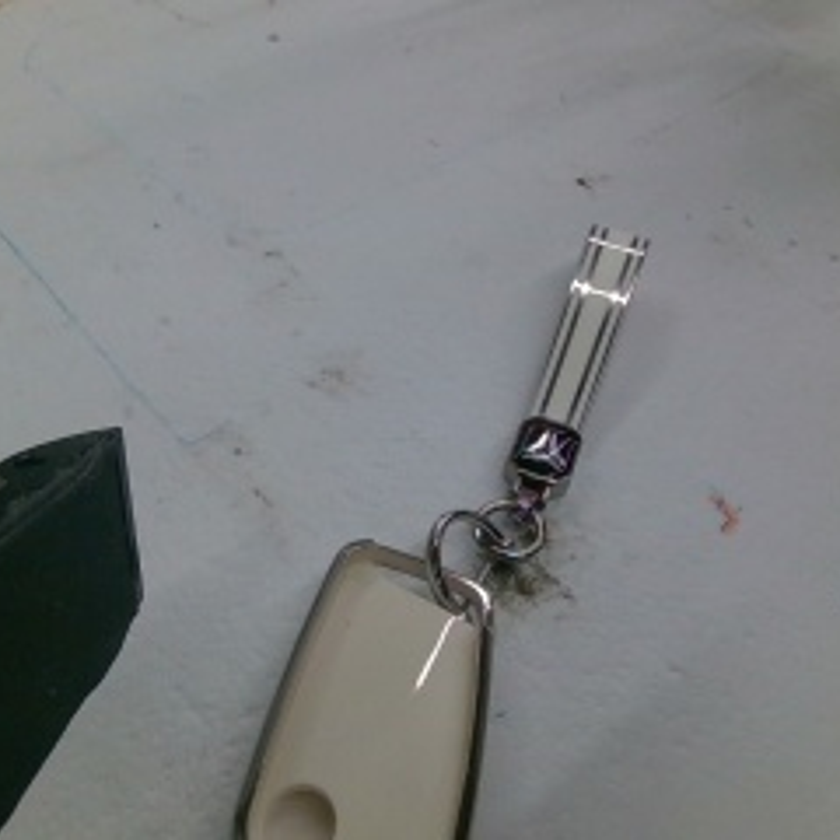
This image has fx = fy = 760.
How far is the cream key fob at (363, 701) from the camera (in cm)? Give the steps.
True span ≈ 3.8 cm
Opposite edges: (282, 685), (481, 725)
Span in the image = sqrt((481 - 282)^2 + (725 - 685)^2) = 203 px
Distance from the camera = focal length * true span / span in the image = 760 * 3.8 / 203 = 14.2 cm
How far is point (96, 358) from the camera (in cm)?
20.7
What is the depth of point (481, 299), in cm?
23.1
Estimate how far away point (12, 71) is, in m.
0.298
